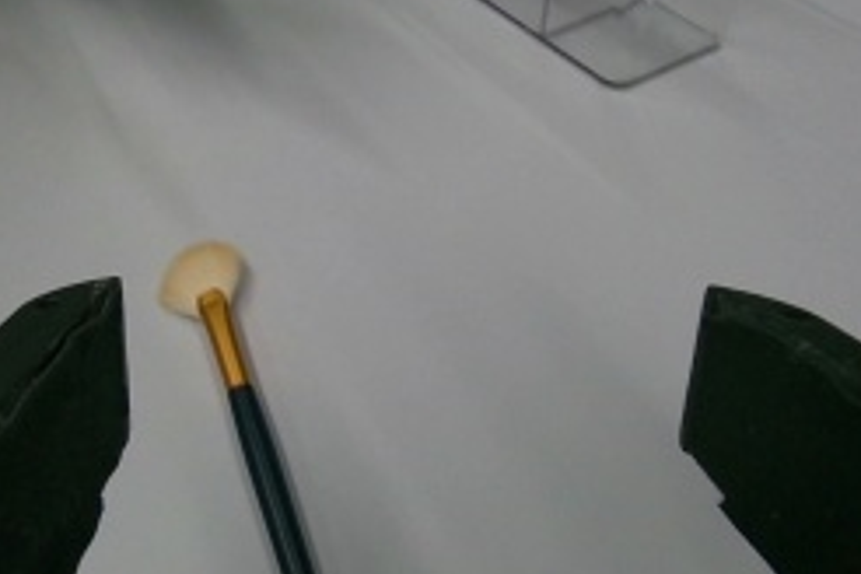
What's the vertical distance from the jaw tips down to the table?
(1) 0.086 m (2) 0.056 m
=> (1) 0.086 m
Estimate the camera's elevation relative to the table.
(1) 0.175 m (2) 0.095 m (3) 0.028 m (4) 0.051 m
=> (1) 0.175 m
